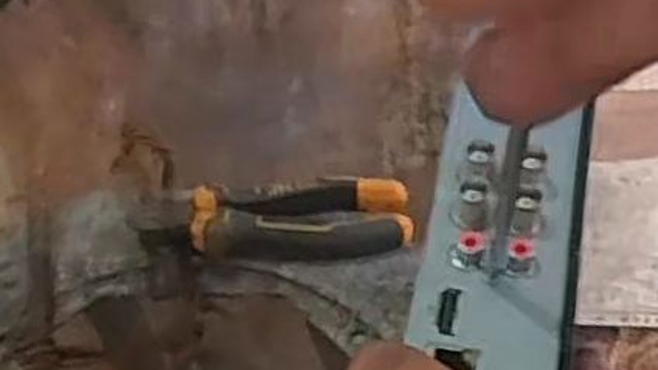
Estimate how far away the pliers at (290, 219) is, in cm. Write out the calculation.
Opposite edges: (136, 232), (408, 214)
Actual span across the line of sight: about 15.3 cm
Span in pixels = sqrt((408 - 136)^2 + (232 - 214)^2) = 273 px
Focal length: about 1020 px
Depth = focal length * actual span / span in pixels = 1020 * 15.3 / 273 = 57.2 cm
